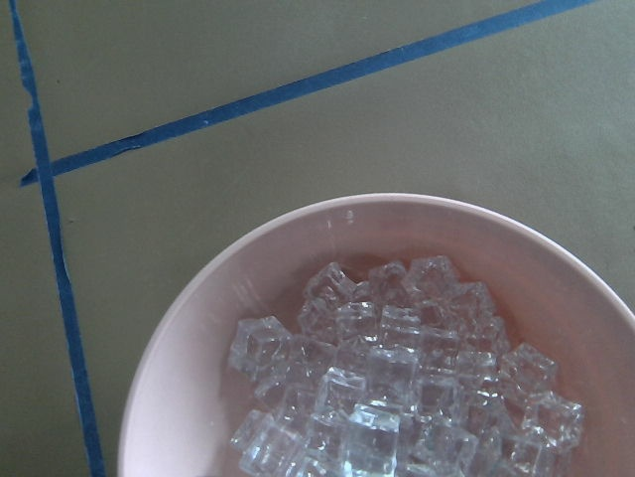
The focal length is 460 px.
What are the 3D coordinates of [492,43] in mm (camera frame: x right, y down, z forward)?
(103, -115, 272)

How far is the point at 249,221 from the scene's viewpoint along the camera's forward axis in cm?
28.2

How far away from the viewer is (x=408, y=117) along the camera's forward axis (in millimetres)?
274

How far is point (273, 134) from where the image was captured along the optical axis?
285 millimetres

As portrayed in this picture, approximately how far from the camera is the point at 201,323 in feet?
0.643

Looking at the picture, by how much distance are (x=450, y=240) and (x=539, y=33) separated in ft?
0.524

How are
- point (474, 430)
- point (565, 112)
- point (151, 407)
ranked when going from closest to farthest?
point (151, 407)
point (474, 430)
point (565, 112)

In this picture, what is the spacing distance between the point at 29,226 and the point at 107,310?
8.0cm

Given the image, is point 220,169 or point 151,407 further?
point 220,169

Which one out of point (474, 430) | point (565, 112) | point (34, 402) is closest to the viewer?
point (474, 430)

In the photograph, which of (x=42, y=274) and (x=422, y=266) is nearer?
(x=422, y=266)

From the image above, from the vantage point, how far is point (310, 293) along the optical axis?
0.754ft

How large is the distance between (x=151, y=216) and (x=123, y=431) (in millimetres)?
149

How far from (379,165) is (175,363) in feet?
0.519

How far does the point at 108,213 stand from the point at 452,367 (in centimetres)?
22.7

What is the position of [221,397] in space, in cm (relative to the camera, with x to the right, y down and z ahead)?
(-4.9, 8.0, 23.0)

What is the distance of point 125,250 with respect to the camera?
29.1 centimetres

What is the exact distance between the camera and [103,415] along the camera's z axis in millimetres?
281

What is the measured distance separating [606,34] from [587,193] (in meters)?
0.094

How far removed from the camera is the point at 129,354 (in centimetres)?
28.3

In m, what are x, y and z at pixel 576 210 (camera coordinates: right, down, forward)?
(0.144, -0.015, 0.256)

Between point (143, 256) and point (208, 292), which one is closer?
point (208, 292)

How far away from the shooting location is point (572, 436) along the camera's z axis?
20.2 cm
